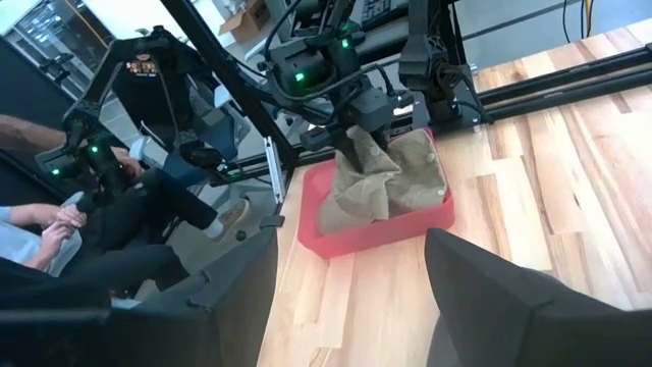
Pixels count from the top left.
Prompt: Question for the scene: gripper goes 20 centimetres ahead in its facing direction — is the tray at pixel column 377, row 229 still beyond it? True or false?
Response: True

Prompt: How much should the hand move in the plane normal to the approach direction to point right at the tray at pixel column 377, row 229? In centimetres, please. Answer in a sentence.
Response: The in-plane displacement from the gripper axis to the tray at pixel column 377, row 229 amounts to 7.2 centimetres right and 18.9 centimetres down.

